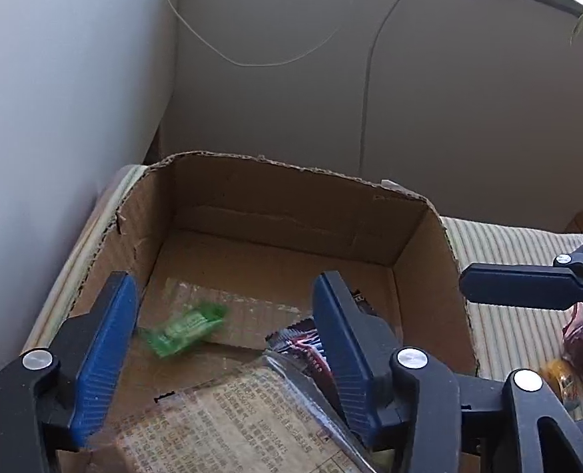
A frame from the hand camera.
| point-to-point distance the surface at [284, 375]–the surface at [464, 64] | 56.8 cm |
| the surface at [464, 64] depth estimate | 55.3 cm |
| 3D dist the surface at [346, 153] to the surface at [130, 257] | 52.4 cm |
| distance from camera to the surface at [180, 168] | 22.4 cm |
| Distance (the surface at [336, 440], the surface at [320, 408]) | 1.7 cm |
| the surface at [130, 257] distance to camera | 19.8 cm |
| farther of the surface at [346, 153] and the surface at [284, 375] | The surface at [346, 153] |
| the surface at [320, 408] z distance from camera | 16.2 cm |
